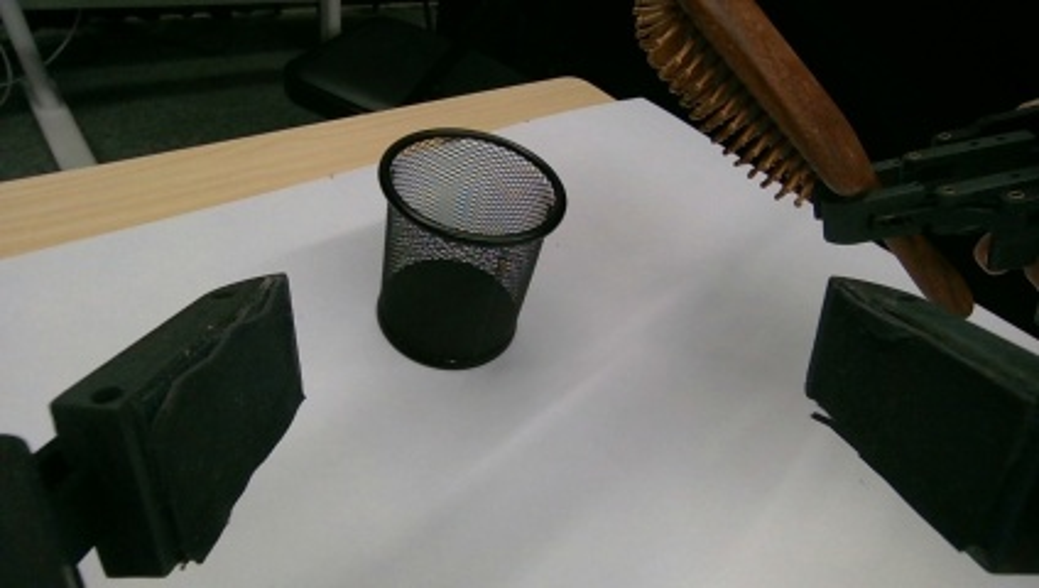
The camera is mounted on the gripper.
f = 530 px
For a two-finger grasp, how wide is the cup seen at (474, 192)? Roughly is fine.
Answer:
About 75mm, judging by the image.
Find which of the cup seen at (474, 192) and the wooden brush seen at (763, 109) lies farther from the camera.
Answer:
The cup.
How long is the cup seen at (474, 192)? Roughly is fine.
Answer:
Maybe 127mm.
